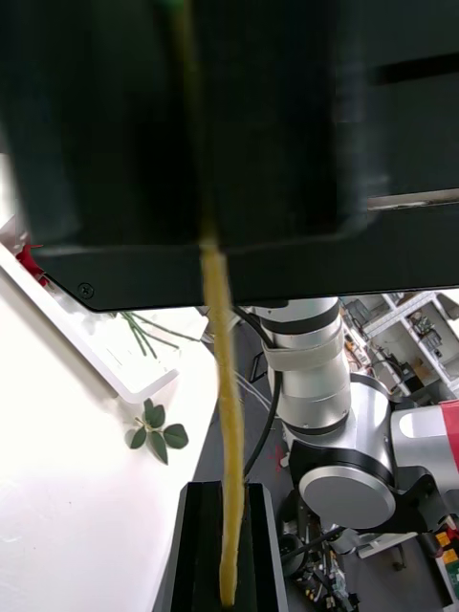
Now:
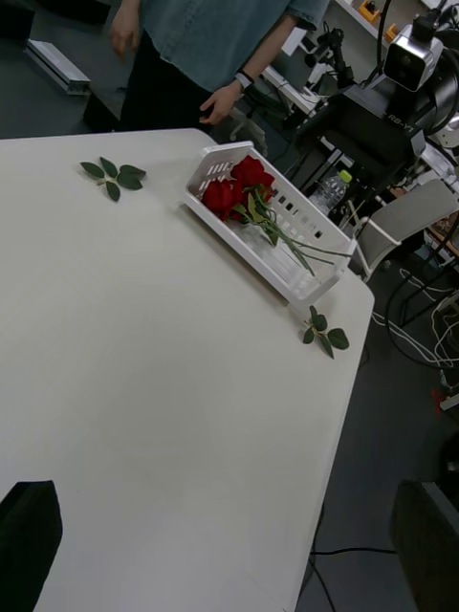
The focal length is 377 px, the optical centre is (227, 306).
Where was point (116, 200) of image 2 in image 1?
out of view
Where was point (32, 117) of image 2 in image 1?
out of view
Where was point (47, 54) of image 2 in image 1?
out of view
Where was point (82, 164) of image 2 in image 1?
out of view
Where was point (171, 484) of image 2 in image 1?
out of view
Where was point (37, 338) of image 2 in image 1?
out of view
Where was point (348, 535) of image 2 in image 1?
out of view
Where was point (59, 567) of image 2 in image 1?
out of view
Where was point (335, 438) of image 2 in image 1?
[153, 589]
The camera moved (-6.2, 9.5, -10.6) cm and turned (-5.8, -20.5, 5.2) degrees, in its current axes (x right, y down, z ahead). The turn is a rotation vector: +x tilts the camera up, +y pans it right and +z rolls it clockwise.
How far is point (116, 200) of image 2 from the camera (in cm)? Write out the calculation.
Same point in image 1: out of view, so can't triangulate
Depth ≈ 66.6 cm
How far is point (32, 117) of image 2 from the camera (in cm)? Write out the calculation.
Same point in image 1: out of view, so can't triangulate
Depth ≈ 199.0 cm
